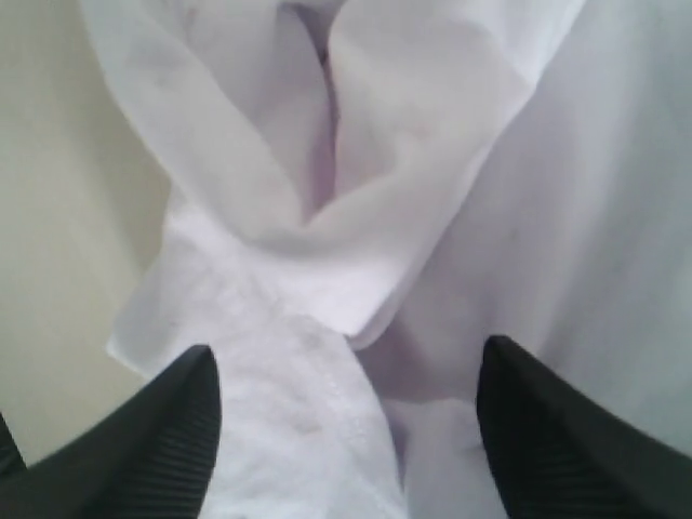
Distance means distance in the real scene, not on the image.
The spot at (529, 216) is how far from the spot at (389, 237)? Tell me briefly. Around 37 mm.
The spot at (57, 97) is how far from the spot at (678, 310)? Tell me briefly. Around 211 mm.
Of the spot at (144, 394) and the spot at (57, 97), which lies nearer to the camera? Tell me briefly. The spot at (144, 394) is nearer.
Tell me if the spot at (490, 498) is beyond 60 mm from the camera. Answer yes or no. yes
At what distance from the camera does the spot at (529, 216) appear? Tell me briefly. Somewhere near 139 mm.
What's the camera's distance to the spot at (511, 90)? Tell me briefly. Around 126 mm.
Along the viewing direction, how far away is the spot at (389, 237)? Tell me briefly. Approximately 140 mm.
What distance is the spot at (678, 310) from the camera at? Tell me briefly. It's about 128 mm away.
